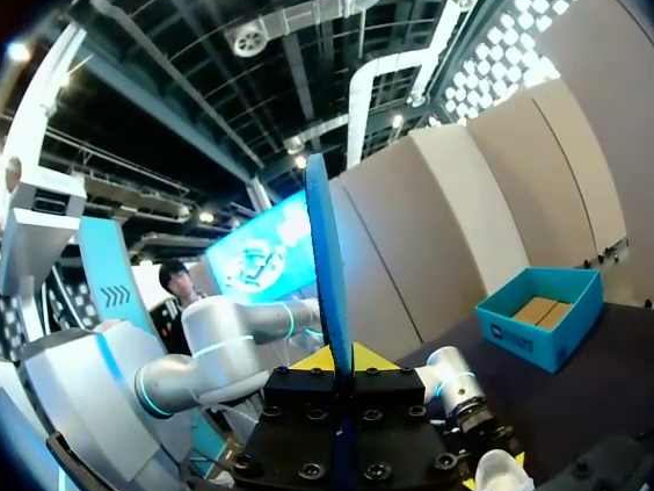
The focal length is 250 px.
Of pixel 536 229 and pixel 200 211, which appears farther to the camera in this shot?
pixel 200 211

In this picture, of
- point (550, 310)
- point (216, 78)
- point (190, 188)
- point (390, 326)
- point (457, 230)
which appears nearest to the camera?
point (550, 310)

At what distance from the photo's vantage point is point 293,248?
5.836 ft

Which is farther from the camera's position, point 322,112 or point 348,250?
point 322,112

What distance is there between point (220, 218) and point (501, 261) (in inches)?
302.54

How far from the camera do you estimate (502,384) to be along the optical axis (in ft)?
1.481

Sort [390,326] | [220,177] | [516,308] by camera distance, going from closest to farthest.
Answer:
1. [516,308]
2. [390,326]
3. [220,177]

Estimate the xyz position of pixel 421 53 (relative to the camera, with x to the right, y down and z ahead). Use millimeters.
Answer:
(2059, -4476, 4043)

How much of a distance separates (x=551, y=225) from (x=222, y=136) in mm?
7069

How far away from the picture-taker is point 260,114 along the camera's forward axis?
223.50 inches

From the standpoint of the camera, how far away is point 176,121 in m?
4.218

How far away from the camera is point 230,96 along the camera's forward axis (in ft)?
15.726

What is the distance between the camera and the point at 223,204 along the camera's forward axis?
6871mm

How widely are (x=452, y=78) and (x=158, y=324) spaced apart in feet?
25.870

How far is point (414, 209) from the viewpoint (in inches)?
69.64

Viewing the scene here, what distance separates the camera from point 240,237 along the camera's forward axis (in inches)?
72.90

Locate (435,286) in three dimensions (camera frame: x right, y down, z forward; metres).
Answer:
(0.867, 0.324, 1.805)

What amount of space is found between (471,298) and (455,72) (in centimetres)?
622.9

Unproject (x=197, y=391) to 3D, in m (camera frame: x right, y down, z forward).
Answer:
(-0.225, 0.242, 0.317)

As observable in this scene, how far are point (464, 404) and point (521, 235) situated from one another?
2141 millimetres

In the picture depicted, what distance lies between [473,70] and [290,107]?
4.928 meters

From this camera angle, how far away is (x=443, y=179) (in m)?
1.625

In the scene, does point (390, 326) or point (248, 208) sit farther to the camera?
point (248, 208)
